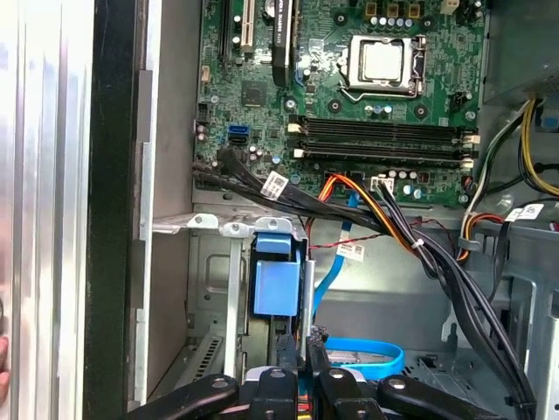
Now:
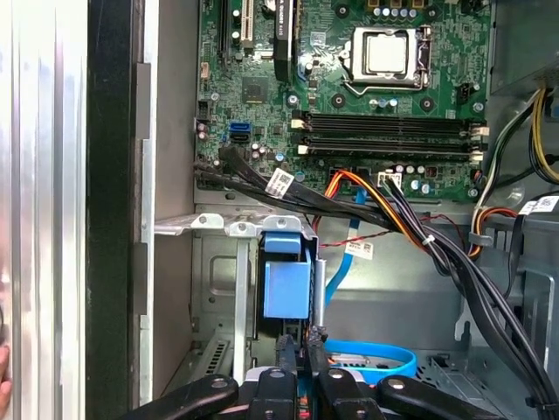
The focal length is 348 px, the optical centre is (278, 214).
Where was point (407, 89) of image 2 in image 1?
[402, 96]
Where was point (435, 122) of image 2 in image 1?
[428, 129]
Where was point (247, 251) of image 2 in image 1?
[240, 250]
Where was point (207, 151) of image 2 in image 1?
[206, 152]
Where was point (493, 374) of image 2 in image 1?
[478, 374]
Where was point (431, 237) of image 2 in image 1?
[421, 241]
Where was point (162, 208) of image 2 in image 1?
[160, 207]
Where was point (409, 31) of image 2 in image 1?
[404, 40]
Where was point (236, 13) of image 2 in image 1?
[237, 19]
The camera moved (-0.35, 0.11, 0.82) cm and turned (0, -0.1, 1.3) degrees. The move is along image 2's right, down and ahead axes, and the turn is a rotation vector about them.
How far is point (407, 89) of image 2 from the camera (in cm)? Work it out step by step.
Match in image 1: (402, 96)
Lens distortion: small
Corrected for the turn = (402, 96) rotated by (0, 0.1, -1.3) degrees = (400, 93)
Shift in x = 400 − 407 = -7 px, too small to triangulate
Depth ≈ 28.9 cm
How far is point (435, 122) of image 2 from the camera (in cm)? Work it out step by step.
Match in image 1: (428, 129)
Lens distortion: small
Corrected for the turn = (428, 129) rotated by (0, 0.1, -1.3) degrees = (427, 126)
Shift in x = 427 − 435 = -8 px, too small to triangulate
Depth ≈ 28.7 cm
